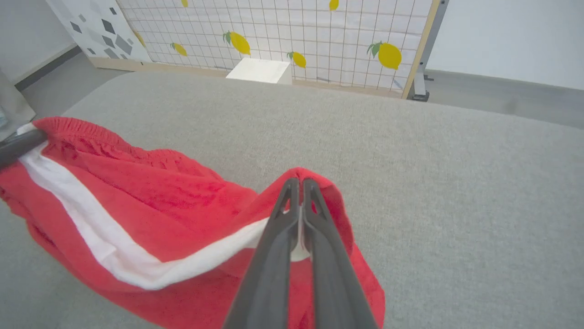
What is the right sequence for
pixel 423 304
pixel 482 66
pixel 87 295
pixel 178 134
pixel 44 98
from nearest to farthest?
pixel 423 304, pixel 87 295, pixel 178 134, pixel 482 66, pixel 44 98

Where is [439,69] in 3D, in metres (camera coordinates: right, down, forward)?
(0.569, -0.362, 0.854)

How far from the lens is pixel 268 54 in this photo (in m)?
0.946

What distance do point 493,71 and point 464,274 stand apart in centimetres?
94.7

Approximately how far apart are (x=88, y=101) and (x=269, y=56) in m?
0.667

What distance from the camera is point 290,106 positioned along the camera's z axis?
387 mm

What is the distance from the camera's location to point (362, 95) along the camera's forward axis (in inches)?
16.05

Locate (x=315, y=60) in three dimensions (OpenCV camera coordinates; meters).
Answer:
(0.097, -0.408, 0.890)

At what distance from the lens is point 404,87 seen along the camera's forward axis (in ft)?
2.761

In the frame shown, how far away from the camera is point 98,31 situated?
3.780ft

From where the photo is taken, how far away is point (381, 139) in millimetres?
319

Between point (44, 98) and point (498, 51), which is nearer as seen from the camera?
point (498, 51)

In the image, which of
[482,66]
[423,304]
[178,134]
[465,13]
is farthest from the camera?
[482,66]

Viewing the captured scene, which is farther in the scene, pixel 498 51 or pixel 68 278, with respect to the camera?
pixel 498 51

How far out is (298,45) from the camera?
0.867 m

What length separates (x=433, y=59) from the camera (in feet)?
2.724

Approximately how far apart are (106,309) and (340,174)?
0.294 metres

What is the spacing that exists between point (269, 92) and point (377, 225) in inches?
12.11

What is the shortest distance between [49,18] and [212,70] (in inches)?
52.47

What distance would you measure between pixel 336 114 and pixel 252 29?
72.3 cm

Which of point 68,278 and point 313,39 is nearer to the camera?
point 68,278

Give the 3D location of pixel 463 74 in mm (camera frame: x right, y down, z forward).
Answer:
(665, -343, 849)

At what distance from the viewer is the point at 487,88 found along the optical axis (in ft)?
2.833
